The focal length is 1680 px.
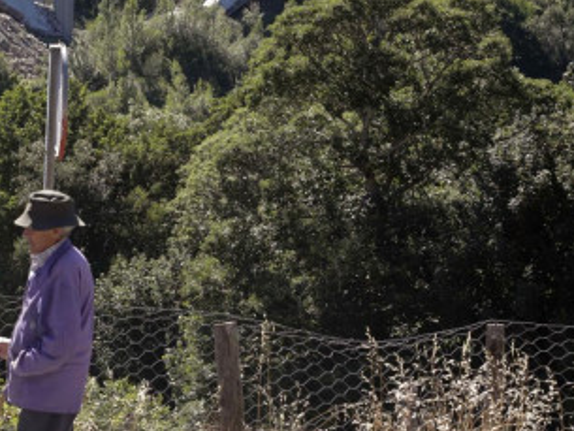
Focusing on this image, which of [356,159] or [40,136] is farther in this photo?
[40,136]

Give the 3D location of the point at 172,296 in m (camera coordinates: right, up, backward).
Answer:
(-1.49, -1.05, -21.87)

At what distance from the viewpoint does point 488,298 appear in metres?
18.8

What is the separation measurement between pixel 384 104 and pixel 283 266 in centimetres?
242

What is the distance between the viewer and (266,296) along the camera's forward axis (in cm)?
1982

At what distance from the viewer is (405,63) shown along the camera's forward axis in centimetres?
2078

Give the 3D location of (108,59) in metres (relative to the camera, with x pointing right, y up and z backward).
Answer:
(-5.02, 4.40, -47.02)

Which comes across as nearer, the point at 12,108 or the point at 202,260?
the point at 202,260

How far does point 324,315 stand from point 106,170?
347 inches

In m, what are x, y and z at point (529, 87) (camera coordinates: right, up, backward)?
(2.92, 1.55, -20.53)

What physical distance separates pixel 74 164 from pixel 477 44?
858 centimetres

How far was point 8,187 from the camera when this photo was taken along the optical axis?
26841 mm

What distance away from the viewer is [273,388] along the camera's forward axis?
16.1 metres

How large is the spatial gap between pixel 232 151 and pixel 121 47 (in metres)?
27.0

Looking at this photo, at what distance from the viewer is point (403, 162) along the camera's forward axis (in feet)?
66.8

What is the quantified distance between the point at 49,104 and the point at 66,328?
1609mm

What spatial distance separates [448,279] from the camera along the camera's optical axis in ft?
61.6

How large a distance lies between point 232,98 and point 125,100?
12.9 metres

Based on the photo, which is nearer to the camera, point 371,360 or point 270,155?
point 371,360

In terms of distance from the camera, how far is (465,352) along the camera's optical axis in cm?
836

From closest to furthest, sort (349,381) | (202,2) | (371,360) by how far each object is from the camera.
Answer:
(371,360)
(349,381)
(202,2)

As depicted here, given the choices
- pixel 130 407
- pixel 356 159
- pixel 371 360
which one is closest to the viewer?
pixel 371 360

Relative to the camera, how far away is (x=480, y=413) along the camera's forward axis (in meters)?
8.29
